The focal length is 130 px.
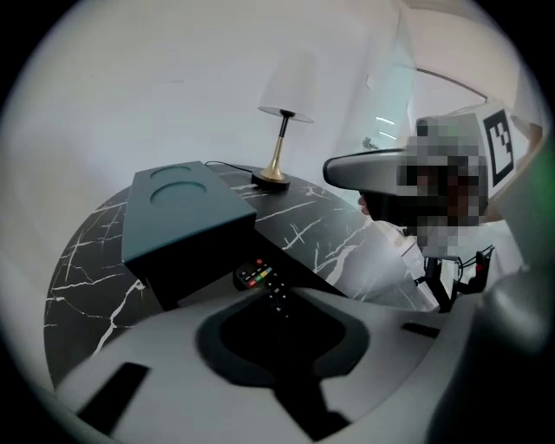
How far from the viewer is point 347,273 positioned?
0.647ft

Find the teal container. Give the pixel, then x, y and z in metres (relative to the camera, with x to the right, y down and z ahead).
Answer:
[187,220], at (-0.094, -0.002, 0.121)

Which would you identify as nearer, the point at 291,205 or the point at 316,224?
the point at 316,224

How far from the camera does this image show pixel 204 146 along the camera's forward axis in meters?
0.405

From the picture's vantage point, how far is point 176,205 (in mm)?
135

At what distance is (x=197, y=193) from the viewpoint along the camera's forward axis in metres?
0.165

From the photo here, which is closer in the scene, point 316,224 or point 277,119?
point 316,224

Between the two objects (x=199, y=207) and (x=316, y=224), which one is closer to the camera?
(x=199, y=207)

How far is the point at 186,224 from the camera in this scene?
0.384ft

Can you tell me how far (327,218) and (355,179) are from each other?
0.810ft

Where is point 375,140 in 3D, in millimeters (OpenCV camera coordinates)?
(886, -745, 909)

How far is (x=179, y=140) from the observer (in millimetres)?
340

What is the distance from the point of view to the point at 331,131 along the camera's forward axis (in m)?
0.658

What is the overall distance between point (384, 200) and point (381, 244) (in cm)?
26.4

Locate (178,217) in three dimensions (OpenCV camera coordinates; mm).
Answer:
(-107, -6, 122)

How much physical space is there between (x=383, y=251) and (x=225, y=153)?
621 mm

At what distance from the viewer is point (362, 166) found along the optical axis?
87mm

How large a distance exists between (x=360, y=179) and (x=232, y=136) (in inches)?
20.25

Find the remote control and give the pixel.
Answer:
(263, 278)
